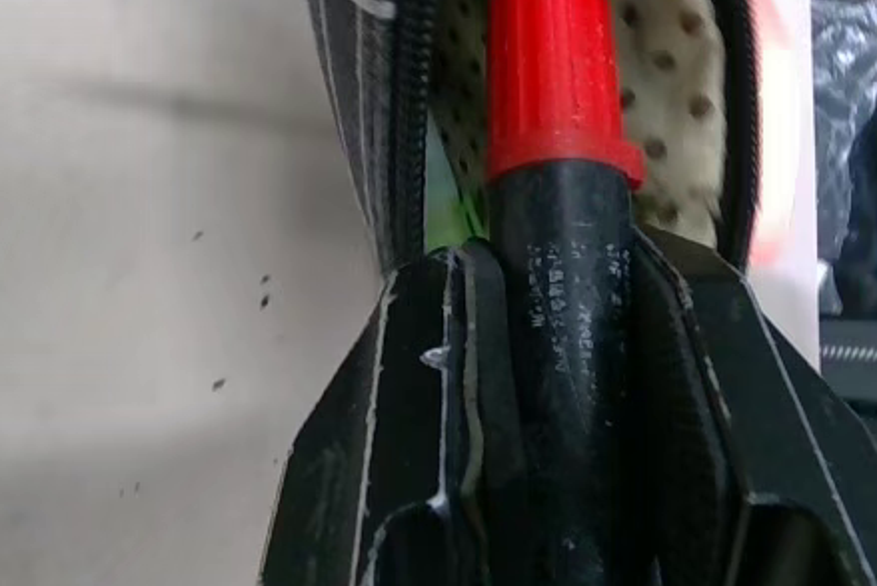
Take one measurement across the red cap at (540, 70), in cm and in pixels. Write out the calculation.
True size ≈ 1.6 cm
Edges: (490, 70), (616, 70)
Size in pixels = 616 - 490 = 126 px
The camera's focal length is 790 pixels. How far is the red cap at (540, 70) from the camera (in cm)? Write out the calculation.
Distance from the camera = focal length · true size / size in pixels = 790 · 1.6 / 126 = 10.0 cm
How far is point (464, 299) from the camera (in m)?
0.080
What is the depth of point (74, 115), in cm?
16.1
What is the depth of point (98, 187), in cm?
16.3
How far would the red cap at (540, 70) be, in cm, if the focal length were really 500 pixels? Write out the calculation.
Distance from the camera = focal length · true size / size in pixels = 500 · 1.6 / 126 = 6.3 cm
